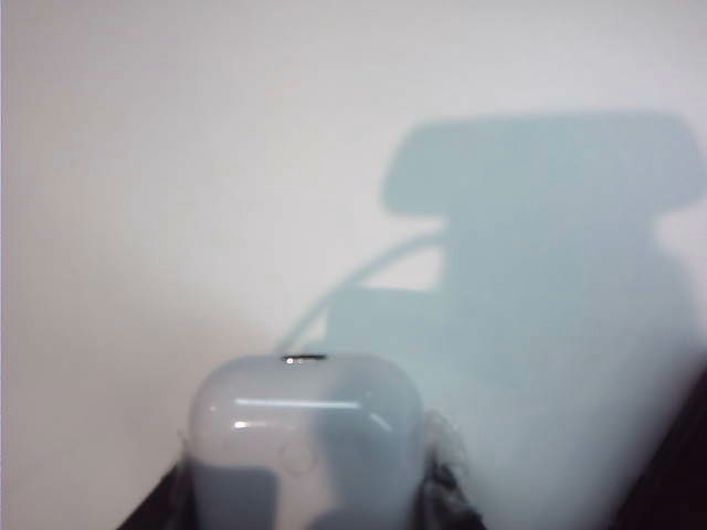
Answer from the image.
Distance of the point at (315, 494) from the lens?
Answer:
3.3 inches
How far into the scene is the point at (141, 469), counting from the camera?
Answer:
7.1 inches
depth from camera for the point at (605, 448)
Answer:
5.0 inches
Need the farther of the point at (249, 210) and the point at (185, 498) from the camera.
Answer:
the point at (249, 210)
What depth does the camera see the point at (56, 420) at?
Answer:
7.9 inches
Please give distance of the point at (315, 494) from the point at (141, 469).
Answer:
4.9 inches
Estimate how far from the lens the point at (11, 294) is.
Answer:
8.6 inches
